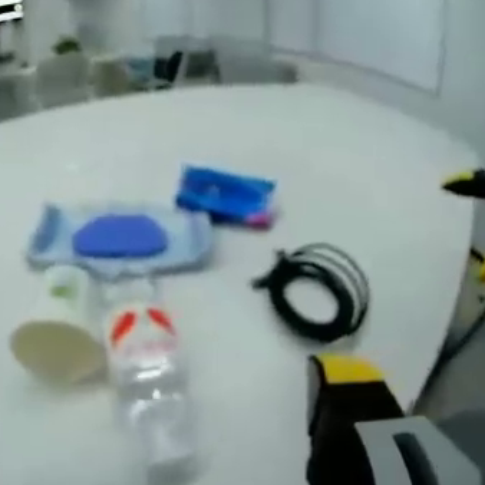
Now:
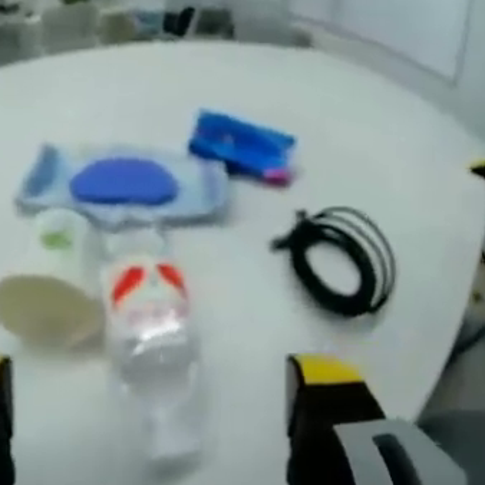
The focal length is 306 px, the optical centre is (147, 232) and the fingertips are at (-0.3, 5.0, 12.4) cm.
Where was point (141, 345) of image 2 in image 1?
[138, 374]
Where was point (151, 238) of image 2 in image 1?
[143, 287]
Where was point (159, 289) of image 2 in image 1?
[151, 328]
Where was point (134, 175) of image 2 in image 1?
[128, 231]
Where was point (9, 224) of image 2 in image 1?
[19, 278]
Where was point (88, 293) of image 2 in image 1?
[93, 335]
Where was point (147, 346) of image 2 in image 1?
[143, 375]
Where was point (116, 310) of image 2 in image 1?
[116, 348]
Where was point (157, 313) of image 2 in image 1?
[150, 347]
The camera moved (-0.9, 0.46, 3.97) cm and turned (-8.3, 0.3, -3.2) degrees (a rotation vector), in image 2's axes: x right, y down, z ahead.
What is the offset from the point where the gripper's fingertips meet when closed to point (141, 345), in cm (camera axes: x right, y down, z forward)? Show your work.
Match in image 1: (138, 374)
Lens distortion: too large to triangulate
Estimated depth: about 15.4 cm
Right of the camera: about -0.3 cm
Down from the camera: about 5.9 cm
From the fingertips = (right, down, depth) - fingertips = (-0.3, 5.9, 15.4) - (-0.3, 5.0, 12.4) = (0.0, 0.9, 3.0) cm
Between the fingers? no
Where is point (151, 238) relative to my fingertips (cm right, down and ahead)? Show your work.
Match in image 1: (143, 287)
Lens distortion: too large to triangulate
Estimated depth: about 20.6 cm
Right of the camera = (x - centre x) * depth / focal length = (151 - 147) * 20.6 / 306 = 0.3 cm
Down from the camera = (y - centre y) * depth / focal length = (238 - 232) * 20.6 / 306 = 0.4 cm
From the fingertips = (right, down, depth) - fingertips = (0.3, 0.4, 20.6) - (-0.3, 5.0, 12.4) = (0.6, -4.6, 8.2) cm
Between the fingers? no
